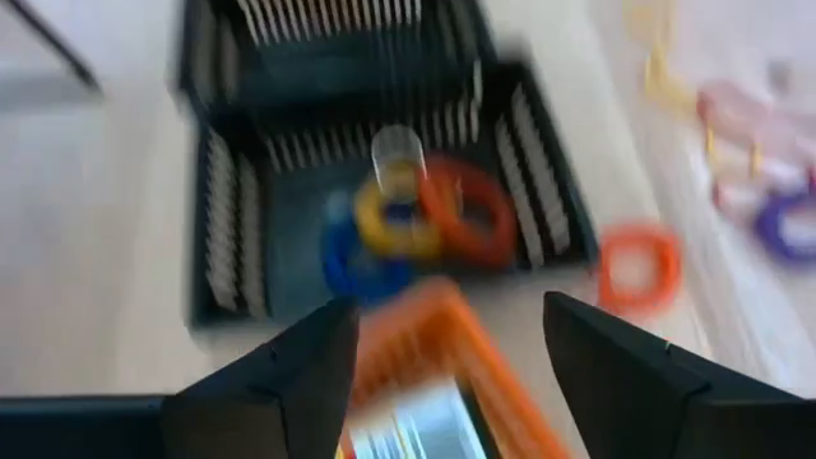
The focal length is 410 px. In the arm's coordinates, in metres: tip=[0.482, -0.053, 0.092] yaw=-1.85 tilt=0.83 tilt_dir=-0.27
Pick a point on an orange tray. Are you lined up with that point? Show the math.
Orange tray: pixel (423, 337)
Spot straight below the gripper: (441, 343)
Offset right in the image: about -0.006 m
Offset up in the image: about 0.002 m
Image right, in the arm's axes = (cos(yaw), sin(yaw)) = (cos(-1.85), sin(-1.85)) = (-0.276, -0.961)
Image up, in the arm's axes = (-sin(yaw), cos(yaw)) = (0.961, -0.276)
Move = offset right * image right + offset up * image up = -0.006 * (-0.276, -0.961) + 0.002 * (0.961, -0.276) = (0.004, 0.005) m
New position = tip + move = (0.482, -0.053) + (0.004, 0.005) = (0.486, -0.048) m
Distance to move = sqrt(0.004^2 + 0.005^2) = 0.006 m
Lined up (within 0.02 m)? 0.006 < 0.02, so yes
